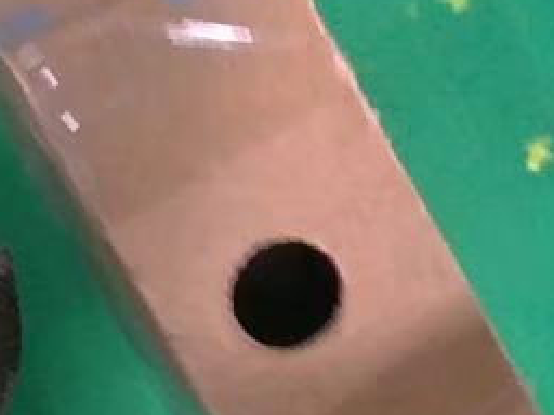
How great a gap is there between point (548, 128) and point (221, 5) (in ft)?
1.025

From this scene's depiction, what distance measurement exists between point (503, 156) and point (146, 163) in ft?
1.004

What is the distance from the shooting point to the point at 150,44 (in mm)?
152

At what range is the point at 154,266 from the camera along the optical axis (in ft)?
0.500

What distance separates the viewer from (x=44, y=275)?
38.6cm

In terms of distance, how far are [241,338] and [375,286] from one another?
2.4 centimetres

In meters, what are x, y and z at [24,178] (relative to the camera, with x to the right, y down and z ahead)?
(-0.103, -0.012, 0.382)

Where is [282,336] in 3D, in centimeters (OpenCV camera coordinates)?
(0.1, 2.2, 15.9)

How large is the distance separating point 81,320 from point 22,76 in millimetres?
255

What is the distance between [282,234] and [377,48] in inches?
10.92

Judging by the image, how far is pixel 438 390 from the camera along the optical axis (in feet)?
0.531

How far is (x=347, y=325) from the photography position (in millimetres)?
159

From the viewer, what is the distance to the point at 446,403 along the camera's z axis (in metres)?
0.162

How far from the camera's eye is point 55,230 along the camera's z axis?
38.5cm

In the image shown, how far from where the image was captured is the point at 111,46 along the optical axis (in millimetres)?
151

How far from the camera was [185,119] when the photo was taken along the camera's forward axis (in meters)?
0.153

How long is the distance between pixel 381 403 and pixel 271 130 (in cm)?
5.0

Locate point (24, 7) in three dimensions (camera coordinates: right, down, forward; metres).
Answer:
(-0.040, -0.032, 0.149)
